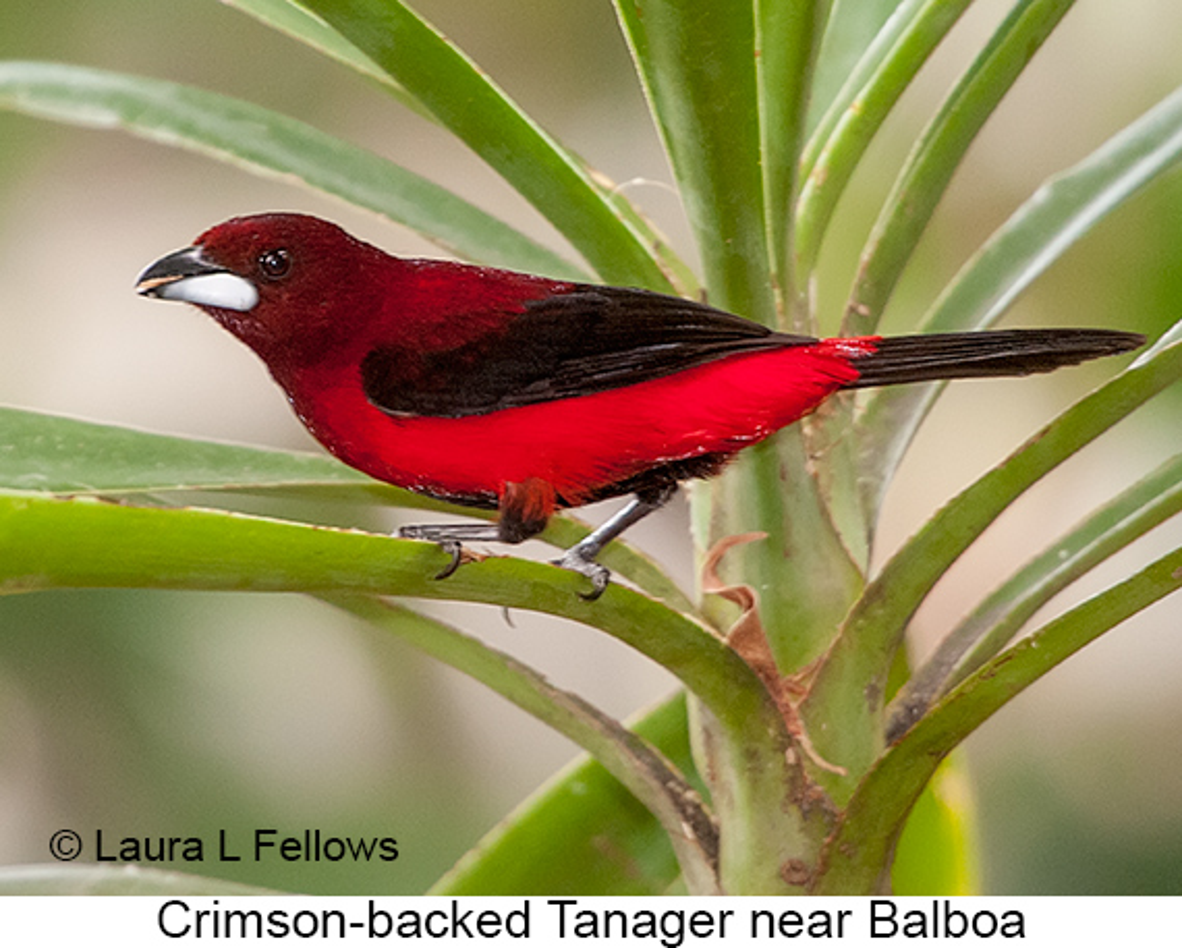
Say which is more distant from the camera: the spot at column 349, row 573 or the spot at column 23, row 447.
the spot at column 23, row 447

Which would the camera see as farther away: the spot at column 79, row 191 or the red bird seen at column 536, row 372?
the spot at column 79, row 191

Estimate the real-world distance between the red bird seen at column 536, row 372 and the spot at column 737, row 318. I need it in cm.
3.5 centimetres

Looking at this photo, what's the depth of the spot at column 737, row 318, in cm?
30.0 centimetres

